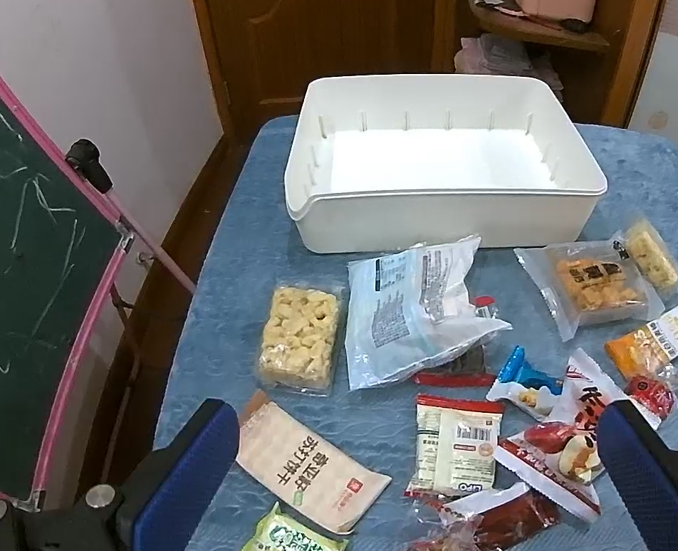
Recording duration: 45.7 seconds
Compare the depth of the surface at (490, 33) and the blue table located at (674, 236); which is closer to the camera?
The blue table located at (674, 236).

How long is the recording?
45.7 seconds

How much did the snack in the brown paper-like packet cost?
Can't tell from the photo.

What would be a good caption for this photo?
Assorted packaged snacks lie on a blue-covered table in front of an empty white bin.

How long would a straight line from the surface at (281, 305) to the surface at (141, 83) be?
Roughly 43.8 inches.

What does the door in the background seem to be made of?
It seems to be made of wood.

